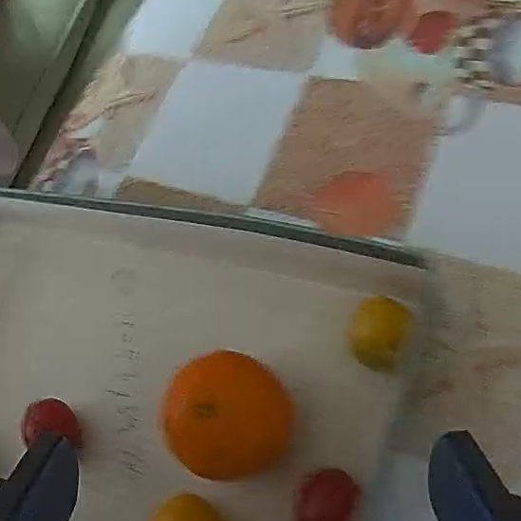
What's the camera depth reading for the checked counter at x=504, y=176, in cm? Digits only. 18.6
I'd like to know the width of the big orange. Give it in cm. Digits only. 4.0
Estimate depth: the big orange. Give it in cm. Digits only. 15.7
